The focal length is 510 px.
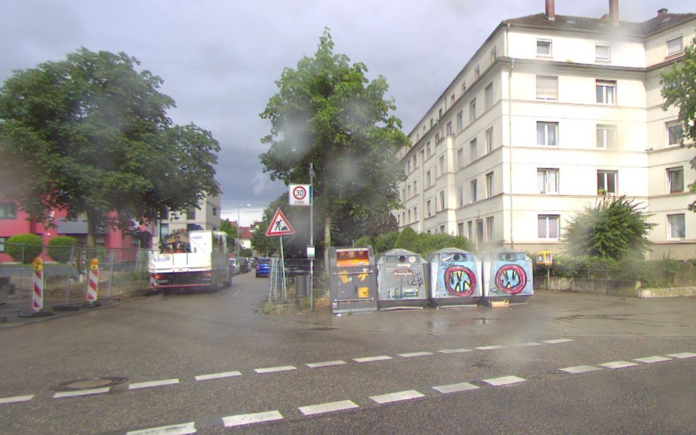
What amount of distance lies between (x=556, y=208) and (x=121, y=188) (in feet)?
83.2

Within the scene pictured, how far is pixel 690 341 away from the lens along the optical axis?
24.1ft

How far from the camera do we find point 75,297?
2120 cm

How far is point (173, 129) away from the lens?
84.3 feet

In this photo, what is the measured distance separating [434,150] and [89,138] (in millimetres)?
30590

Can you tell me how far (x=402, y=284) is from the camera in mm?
14017

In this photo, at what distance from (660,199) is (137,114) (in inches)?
1252

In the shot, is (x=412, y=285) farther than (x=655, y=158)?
No

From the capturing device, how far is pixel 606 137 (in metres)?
37.2

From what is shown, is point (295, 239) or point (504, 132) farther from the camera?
point (504, 132)

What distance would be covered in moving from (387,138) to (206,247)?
13.8m

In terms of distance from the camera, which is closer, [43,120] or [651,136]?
[43,120]

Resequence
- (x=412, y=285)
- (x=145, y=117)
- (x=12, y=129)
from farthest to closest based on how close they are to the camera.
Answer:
(x=145, y=117) → (x=12, y=129) → (x=412, y=285)

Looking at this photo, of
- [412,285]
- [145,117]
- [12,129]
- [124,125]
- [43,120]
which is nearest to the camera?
[412,285]

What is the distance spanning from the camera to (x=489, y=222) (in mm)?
35436

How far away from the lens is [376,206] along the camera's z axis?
17.0 meters

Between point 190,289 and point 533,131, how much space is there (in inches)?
915

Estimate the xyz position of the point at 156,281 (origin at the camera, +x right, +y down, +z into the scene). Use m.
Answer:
(-8.45, 2.77, 24.16)

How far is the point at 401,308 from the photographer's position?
546 inches

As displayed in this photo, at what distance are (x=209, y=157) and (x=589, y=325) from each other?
19734 millimetres

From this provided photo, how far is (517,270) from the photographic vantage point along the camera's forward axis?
1423cm

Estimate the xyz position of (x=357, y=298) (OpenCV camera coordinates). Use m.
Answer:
(0.28, 2.09, 13.74)

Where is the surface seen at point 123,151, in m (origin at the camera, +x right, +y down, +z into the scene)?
(-9.03, -2.57, 22.30)
